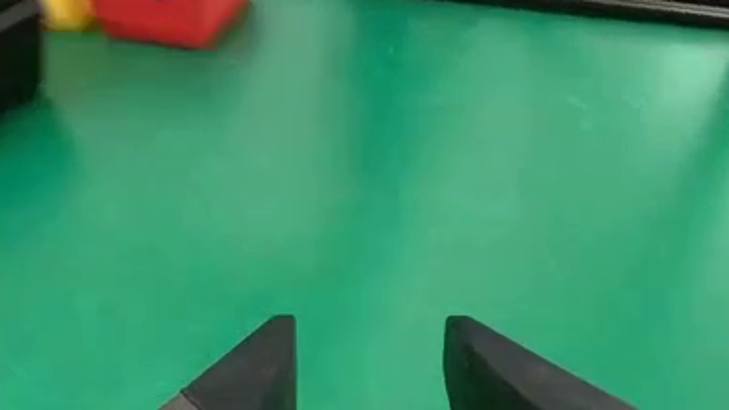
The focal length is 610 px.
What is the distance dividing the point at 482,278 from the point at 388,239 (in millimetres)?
56

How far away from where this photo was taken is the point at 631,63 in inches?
21.04

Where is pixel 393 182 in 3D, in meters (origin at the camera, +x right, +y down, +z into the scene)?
(0.017, -0.014, 0.385)

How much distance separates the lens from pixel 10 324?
0.275m

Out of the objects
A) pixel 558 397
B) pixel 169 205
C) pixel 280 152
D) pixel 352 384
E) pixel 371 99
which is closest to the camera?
pixel 558 397

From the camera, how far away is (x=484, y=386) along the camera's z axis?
0.085 m

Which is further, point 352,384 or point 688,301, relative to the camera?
point 688,301

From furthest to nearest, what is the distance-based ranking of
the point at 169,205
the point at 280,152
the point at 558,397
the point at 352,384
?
the point at 280,152, the point at 169,205, the point at 352,384, the point at 558,397

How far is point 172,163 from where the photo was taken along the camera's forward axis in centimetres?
38.3

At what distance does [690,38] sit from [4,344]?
1.953 feet

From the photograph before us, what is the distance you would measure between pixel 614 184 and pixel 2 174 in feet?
1.254

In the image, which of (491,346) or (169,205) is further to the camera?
(169,205)

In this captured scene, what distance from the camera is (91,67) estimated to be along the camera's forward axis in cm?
47.0

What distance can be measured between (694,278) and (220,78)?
1.131 ft

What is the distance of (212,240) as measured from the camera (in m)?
0.332

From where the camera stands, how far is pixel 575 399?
7.3 cm

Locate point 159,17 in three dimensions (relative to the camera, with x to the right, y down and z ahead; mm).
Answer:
(-162, -147, 476)

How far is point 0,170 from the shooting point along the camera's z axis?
365mm

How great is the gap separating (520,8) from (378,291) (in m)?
0.402

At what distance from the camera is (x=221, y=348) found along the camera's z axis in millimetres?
277

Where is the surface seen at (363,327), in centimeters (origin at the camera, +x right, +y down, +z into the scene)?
(-0.1, 5.9, 29.3)

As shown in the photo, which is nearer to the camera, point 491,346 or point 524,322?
point 491,346

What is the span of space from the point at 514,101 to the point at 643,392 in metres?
0.252
